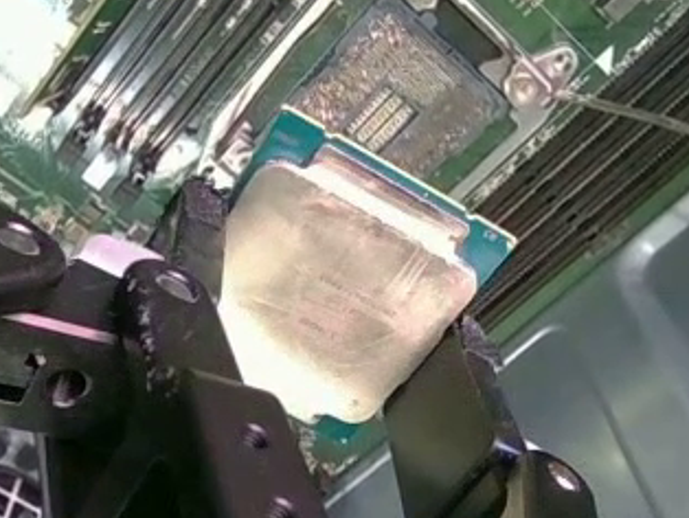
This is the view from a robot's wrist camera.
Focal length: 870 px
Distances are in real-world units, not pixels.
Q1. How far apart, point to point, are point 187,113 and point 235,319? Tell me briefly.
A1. The Euclidean distance from point 187,113 to point 235,319 measures 13.1 centimeters.

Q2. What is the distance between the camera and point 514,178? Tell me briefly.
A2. Point 514,178 appears at a camera distance of 28.1 centimeters.

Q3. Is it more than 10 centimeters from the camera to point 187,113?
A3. yes

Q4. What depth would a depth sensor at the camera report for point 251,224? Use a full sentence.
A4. Seen from the camera, point 251,224 lies at a depth of 13.9 centimeters.

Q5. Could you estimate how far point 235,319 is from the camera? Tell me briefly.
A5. Point 235,319 is at a depth of 14.7 centimeters.

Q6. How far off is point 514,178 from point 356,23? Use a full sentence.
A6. Taking depth into account, point 356,23 and point 514,178 are 7.0 centimeters apart.

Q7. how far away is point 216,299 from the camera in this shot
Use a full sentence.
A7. From where the picture was taken, point 216,299 is about 12.0 centimeters away.

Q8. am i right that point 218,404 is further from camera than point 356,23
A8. no

